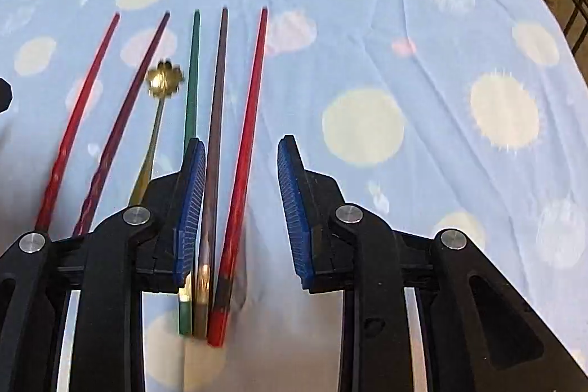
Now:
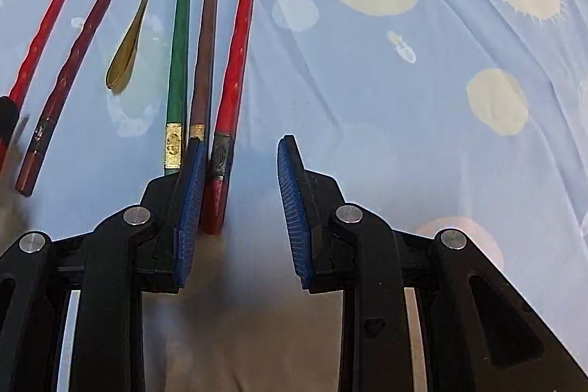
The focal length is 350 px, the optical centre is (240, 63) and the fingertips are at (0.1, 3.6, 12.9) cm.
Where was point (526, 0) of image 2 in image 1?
[505, 129]
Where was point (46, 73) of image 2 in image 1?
[68, 204]
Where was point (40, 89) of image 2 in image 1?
[63, 222]
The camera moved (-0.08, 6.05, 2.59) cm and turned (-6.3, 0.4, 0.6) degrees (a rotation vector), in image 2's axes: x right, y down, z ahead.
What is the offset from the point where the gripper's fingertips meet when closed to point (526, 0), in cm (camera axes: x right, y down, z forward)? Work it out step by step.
Match in image 1: (505, 129)
Lens distortion: too large to triangulate
Estimated depth ~ 15.6 cm
Right of the camera ~ 17.3 cm
Down from the camera ~ -3.8 cm
From the fingertips = (right, down, depth) - fingertips = (17.3, -3.8, 15.6) - (0.1, 3.6, 12.9) = (17.2, -7.4, 2.7) cm
Is that point where the fingertips would close? no
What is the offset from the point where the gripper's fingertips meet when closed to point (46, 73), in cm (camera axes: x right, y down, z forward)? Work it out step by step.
Match in image 1: (68, 204)
Lens distortion: too large to triangulate
Estimated depth ~ 17.6 cm
Right of the camera ~ -10.9 cm
Down from the camera ~ 0.6 cm
From the fingertips = (right, down, depth) - fingertips = (-10.9, 0.6, 17.6) - (0.1, 3.6, 12.9) = (-11.0, -3.0, 4.7) cm
Is that point where the fingertips would close? no
